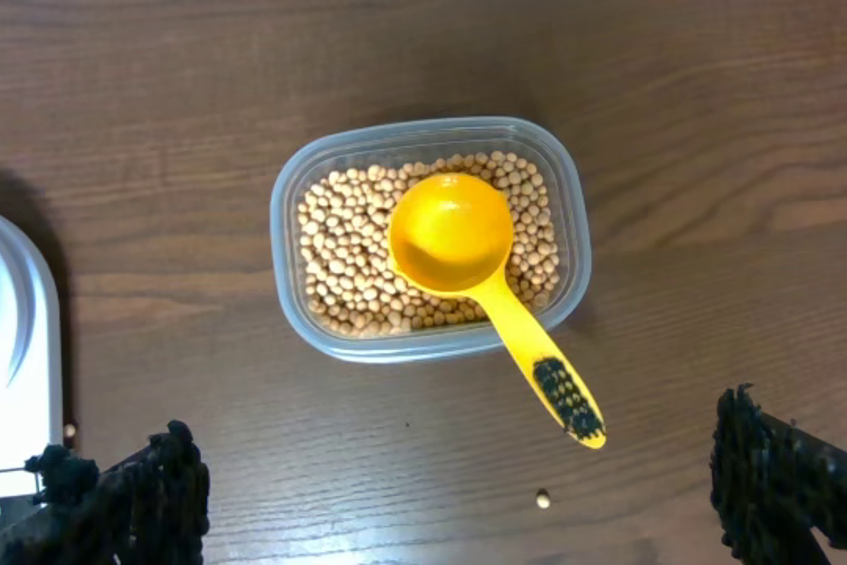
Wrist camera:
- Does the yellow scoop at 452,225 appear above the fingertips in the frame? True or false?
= true
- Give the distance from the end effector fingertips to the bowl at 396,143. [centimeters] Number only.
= 20.4
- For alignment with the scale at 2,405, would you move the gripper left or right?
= left
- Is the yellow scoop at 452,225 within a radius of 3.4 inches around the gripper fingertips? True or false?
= false
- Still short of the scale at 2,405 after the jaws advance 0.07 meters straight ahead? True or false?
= true
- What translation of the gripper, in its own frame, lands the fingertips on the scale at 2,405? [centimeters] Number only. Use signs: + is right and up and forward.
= -24.8, -11.1, 15.5
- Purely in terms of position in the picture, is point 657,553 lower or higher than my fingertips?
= lower
